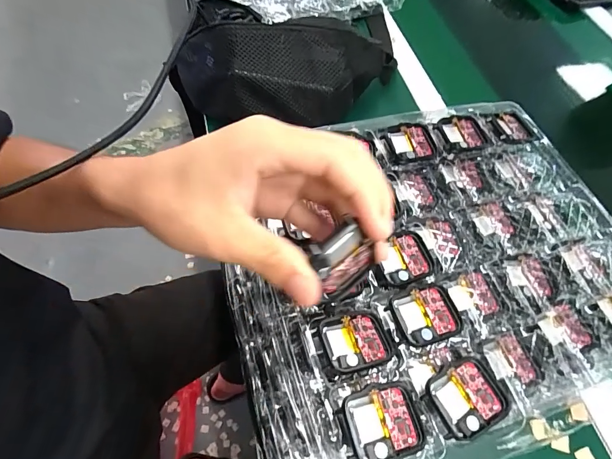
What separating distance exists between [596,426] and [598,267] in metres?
0.15

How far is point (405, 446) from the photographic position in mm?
202

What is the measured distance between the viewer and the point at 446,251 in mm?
282

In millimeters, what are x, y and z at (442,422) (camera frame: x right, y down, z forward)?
(79, 112, 211)

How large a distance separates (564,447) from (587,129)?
3.309ft

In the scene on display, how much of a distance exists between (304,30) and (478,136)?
234 millimetres

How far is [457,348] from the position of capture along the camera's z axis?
24.2 centimetres

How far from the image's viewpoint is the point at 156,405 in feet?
1.57

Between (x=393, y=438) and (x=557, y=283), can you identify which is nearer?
(x=393, y=438)

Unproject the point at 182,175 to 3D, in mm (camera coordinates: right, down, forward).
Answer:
(-61, -27, 179)

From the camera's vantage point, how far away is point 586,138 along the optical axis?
1.03 meters

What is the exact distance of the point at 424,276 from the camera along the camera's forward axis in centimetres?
26.0

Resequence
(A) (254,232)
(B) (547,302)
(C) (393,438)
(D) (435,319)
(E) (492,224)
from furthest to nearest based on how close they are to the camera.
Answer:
(E) (492,224)
(B) (547,302)
(D) (435,319)
(C) (393,438)
(A) (254,232)

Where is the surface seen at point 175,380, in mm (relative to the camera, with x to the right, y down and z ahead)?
(-186, 215, 515)

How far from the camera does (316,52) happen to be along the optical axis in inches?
17.18

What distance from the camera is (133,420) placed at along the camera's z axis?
410 millimetres

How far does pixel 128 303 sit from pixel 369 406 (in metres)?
0.44

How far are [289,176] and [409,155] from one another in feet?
0.50

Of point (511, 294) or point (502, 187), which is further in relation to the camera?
point (502, 187)

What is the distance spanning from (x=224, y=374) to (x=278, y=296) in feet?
2.25

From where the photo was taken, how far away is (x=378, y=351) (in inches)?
9.07

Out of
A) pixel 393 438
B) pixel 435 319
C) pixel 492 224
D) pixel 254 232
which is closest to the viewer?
pixel 254 232
